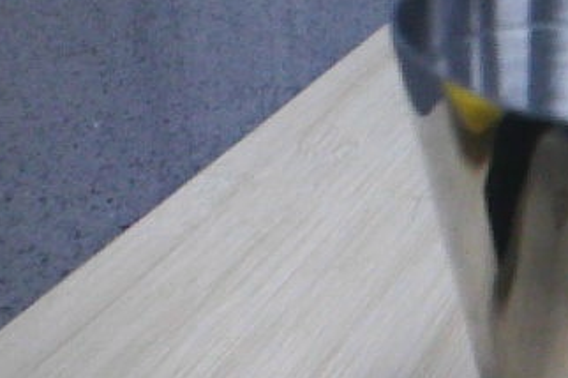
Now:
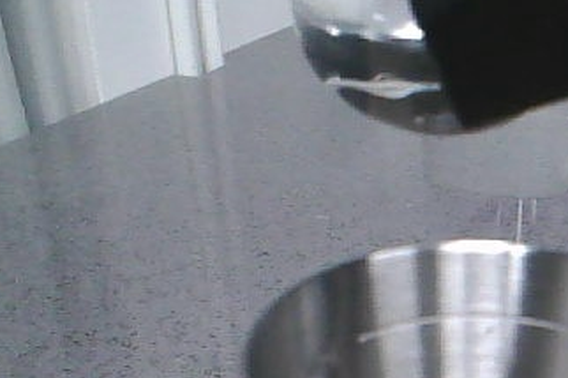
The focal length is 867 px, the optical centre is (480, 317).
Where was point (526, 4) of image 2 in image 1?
out of view
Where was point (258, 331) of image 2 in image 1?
moved
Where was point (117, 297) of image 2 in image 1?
out of view
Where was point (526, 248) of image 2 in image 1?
moved
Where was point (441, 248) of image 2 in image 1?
moved
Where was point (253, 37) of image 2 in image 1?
out of view
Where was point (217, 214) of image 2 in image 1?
out of view
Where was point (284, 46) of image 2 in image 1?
out of view
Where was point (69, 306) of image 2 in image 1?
out of view
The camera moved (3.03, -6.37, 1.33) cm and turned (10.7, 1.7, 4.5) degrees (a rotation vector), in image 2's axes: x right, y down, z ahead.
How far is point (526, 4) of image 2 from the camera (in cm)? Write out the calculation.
Match in image 1: out of view, so can't triangulate
Estimated depth ≈ 9.6 cm
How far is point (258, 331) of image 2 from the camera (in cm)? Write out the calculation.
Match in image 1: it moved, so can't triangulate
Estimated depth ≈ 7.4 cm
